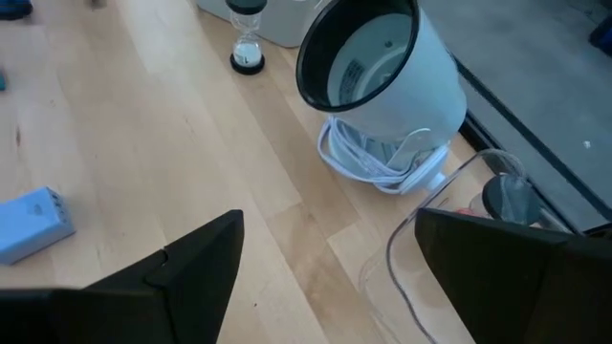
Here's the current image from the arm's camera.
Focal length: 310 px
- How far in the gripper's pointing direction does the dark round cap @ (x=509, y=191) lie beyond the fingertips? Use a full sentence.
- The approach depth from the fingertips to the dark round cap @ (x=509, y=191) is about 5.5 inches.
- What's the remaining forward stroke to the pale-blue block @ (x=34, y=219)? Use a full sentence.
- The forward distance from the fingertips along the tool axis to the pale-blue block @ (x=34, y=219) is 5.5 inches.
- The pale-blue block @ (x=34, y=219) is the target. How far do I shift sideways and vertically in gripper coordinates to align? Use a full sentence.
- To line the gripper up with the pale-blue block @ (x=34, y=219) in its own frame, it should move 9.6 inches to the left and 3.0 inches down.
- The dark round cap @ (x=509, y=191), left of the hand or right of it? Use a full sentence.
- Horizontally, the dark round cap @ (x=509, y=191) is offset from the gripper to the right.
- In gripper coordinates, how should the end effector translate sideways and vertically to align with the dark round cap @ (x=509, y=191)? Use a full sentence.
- The sideways and vertical offset from the gripper's axis to the dark round cap @ (x=509, y=191) is 6.3 inches to the right and 2.0 inches down.
